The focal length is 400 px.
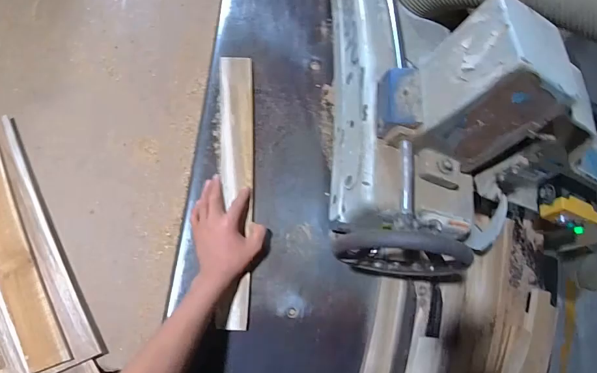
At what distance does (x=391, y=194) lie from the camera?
58.6 cm

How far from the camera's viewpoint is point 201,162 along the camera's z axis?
0.69m

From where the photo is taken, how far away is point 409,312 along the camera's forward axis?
662 mm

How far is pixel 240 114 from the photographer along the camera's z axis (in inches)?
28.09

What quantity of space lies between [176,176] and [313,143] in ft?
0.86

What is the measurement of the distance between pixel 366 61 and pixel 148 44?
0.44 metres

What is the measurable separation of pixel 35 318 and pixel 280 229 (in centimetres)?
43.7

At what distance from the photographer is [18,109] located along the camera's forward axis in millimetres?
649

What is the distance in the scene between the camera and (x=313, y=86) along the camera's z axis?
792mm

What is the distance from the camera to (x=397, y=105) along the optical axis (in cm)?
55.7

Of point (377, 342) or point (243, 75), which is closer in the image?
point (377, 342)

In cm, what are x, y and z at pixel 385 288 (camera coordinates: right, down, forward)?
(16.7, 17.6, 70.6)

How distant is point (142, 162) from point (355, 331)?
1.583 ft

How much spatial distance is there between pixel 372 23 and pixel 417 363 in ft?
1.93

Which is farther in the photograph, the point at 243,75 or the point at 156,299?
the point at 243,75

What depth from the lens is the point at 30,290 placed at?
20.49 inches

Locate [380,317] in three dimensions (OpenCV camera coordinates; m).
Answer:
(0.156, 0.221, 0.679)

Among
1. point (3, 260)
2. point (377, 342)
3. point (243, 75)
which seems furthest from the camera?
point (243, 75)

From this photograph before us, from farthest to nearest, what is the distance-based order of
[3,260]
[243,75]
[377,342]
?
[243,75] > [377,342] > [3,260]

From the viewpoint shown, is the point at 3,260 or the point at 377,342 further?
the point at 377,342

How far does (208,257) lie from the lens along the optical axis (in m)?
0.59

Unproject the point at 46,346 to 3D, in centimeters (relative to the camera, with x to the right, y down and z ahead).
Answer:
(-38.6, 25.4, 50.2)

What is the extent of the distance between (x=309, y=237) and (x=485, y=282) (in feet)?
1.24
